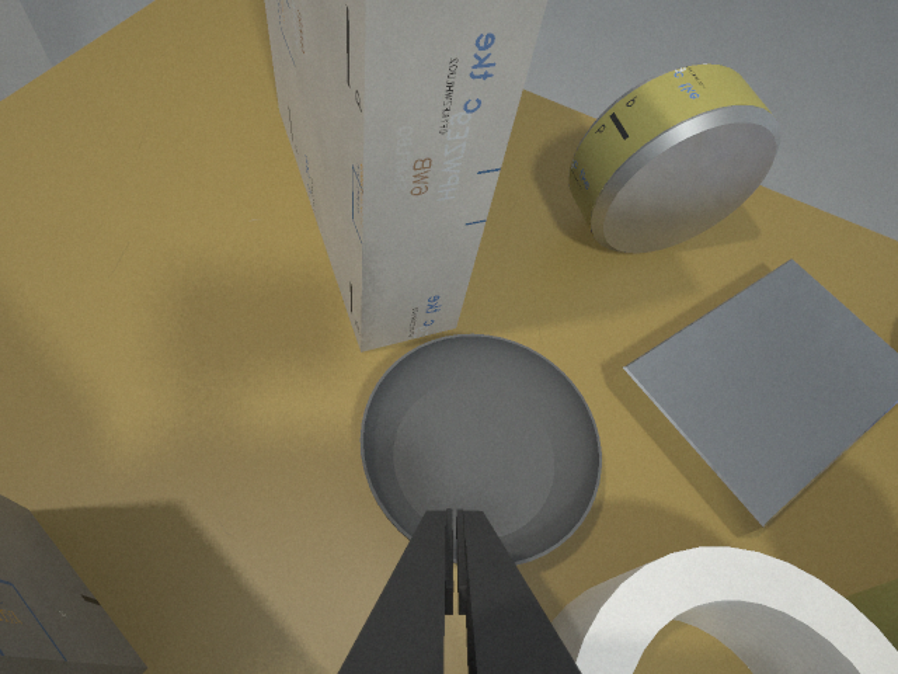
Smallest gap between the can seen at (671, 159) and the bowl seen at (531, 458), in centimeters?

7.1 cm

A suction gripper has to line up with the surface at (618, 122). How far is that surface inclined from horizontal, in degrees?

55 deg

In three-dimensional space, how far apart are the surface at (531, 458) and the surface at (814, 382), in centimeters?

12.6 cm

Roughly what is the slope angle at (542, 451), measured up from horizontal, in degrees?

0 deg

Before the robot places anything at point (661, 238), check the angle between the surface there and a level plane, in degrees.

90 deg

